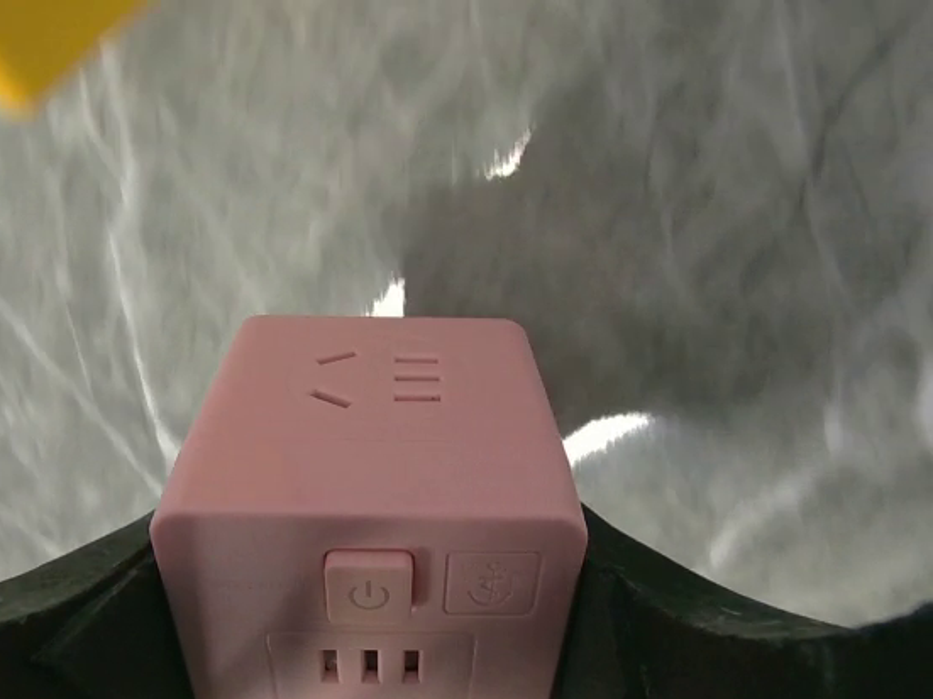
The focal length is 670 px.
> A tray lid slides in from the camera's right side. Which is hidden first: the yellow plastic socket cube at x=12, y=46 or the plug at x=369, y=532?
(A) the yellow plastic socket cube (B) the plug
(B) the plug
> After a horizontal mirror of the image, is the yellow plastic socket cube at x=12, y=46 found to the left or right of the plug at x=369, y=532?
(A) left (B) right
(B) right
